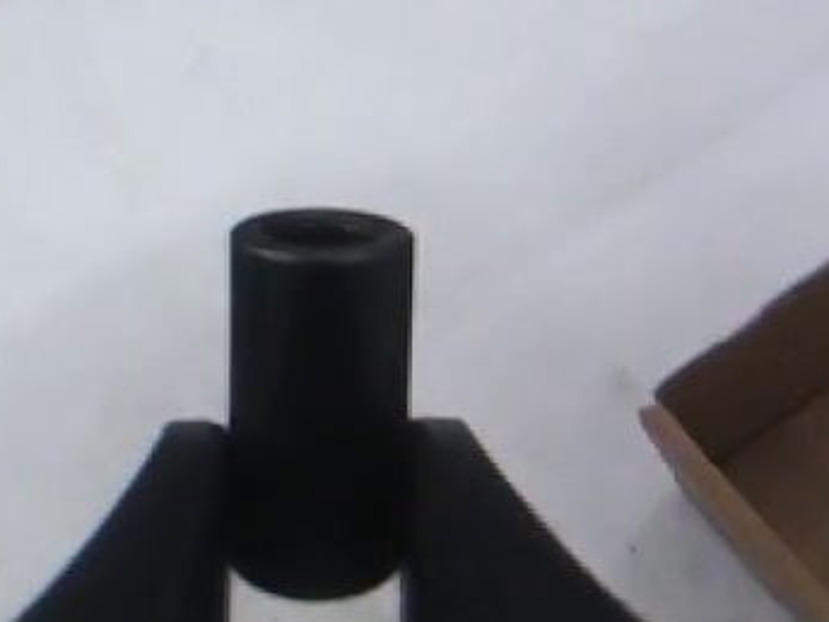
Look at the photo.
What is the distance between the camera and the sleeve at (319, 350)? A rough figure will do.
10 centimeters
